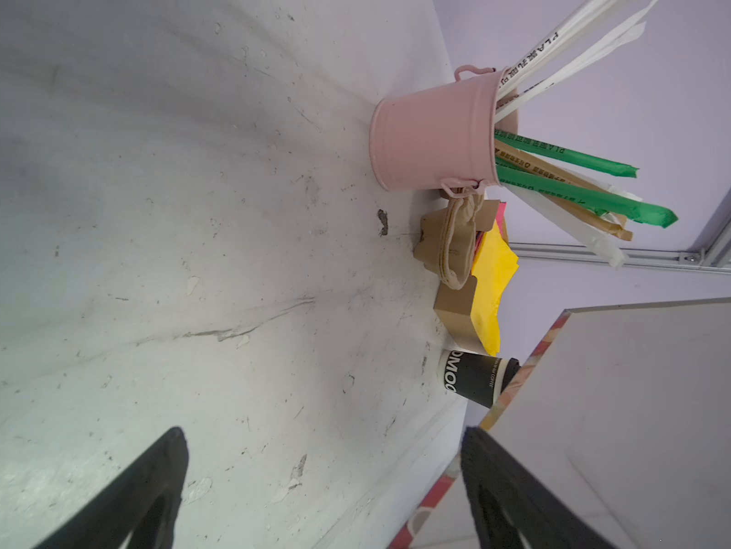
Give me the range from the camera to the spot at 474,514.
~3.7 in.
For this image, is the camera closer to the spot at 111,230 or not, when compared with the spot at 608,140?
Yes.
Between the spot at 621,101 and the spot at 234,488, which is at greater depth?
The spot at 621,101.
